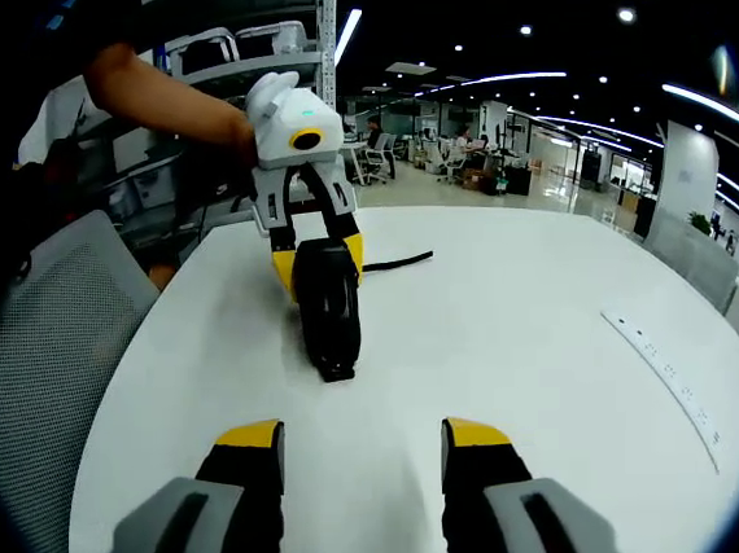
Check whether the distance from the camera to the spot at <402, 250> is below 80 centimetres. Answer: yes
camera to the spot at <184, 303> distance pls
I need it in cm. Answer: 28.3
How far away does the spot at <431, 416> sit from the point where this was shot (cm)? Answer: 16.9
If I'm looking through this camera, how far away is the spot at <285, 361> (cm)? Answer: 21.4
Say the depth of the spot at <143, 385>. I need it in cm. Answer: 17.1
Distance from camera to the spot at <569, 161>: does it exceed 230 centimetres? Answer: yes
